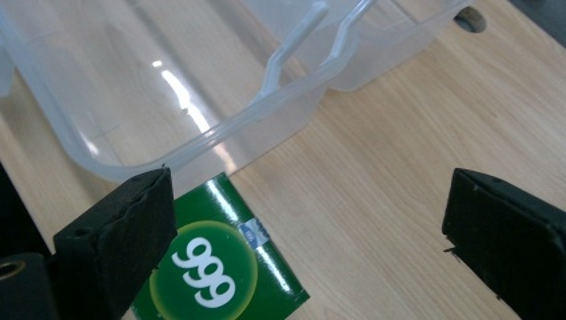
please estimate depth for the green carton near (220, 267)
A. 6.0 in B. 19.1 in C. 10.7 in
A
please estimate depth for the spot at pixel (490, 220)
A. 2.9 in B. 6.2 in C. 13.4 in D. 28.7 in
A
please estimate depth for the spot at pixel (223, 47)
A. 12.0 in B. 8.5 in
A
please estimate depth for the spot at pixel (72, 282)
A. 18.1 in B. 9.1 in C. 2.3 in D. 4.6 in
C
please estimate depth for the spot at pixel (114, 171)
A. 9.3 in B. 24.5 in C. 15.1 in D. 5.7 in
D
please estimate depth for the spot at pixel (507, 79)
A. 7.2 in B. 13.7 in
B
